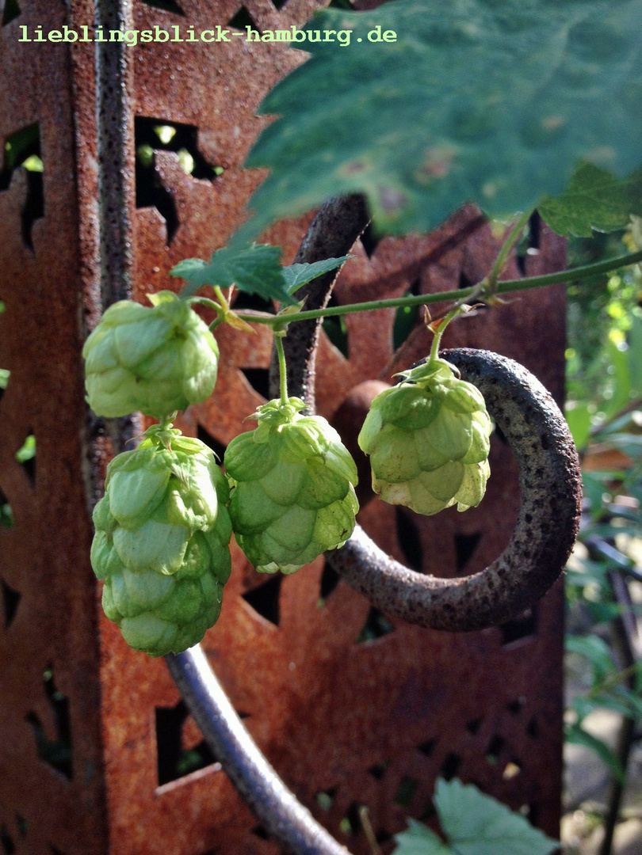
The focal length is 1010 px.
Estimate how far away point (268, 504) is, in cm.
20.4
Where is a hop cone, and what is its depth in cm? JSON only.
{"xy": [163, 542], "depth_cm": 19.6}
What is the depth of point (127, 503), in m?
0.196
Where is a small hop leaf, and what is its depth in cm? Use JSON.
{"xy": [238, 271], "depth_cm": 19.3}
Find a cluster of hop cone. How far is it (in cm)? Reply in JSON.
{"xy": [257, 480], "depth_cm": 20.6}
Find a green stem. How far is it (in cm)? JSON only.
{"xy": [506, 249], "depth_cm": 19.7}
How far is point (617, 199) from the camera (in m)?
0.222
